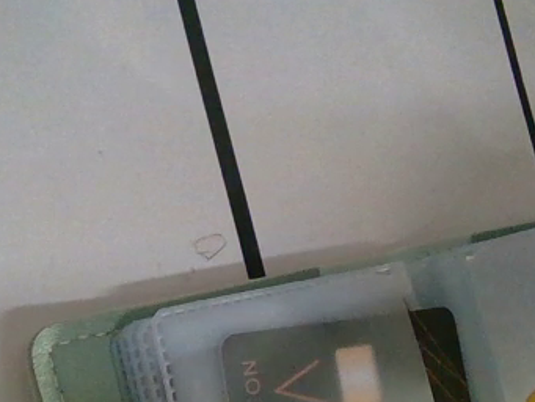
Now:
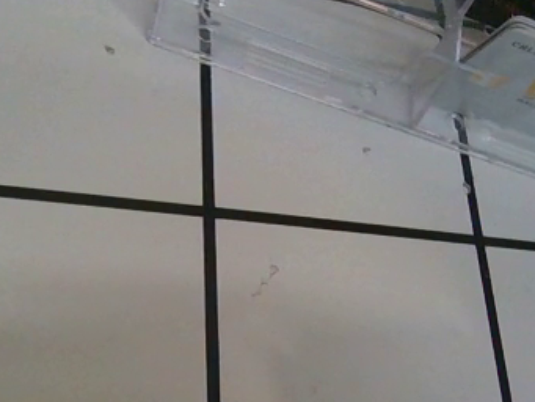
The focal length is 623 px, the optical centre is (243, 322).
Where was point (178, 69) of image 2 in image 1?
out of view
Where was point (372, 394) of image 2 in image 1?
out of view
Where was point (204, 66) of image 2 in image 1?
out of view
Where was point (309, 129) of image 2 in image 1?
out of view
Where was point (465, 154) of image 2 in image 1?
out of view
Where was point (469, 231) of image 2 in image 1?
out of view
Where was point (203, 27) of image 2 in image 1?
out of view
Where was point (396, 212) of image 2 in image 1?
out of view
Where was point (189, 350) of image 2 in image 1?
out of view
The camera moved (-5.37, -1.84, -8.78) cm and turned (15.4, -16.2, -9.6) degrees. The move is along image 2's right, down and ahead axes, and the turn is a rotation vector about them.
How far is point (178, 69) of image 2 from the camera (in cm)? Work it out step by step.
In image 1: out of view, so can't triangulate
Estimated depth: about 20.7 cm
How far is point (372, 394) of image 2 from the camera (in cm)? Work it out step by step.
In image 1: out of view, so can't triangulate
Estimated depth: about 19.0 cm
